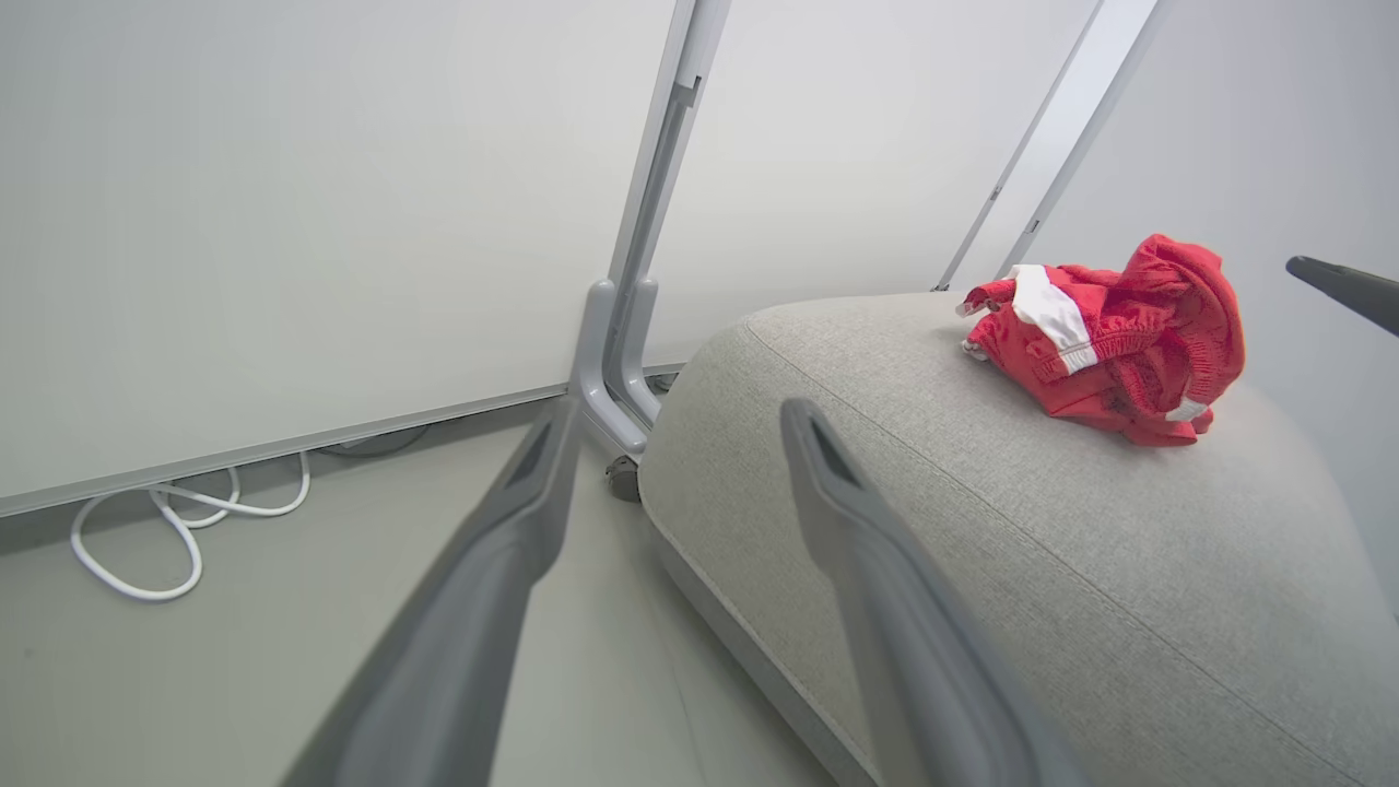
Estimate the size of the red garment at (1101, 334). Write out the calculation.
Real size ≈ 13.2 cm
Edge pixels: (1087, 269), (1124, 433)
Size in the image = √((1124 - 1087)² + (433 - 269)²) = 168 px
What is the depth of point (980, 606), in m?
0.318
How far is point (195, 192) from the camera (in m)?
0.377
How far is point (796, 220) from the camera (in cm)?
89.4
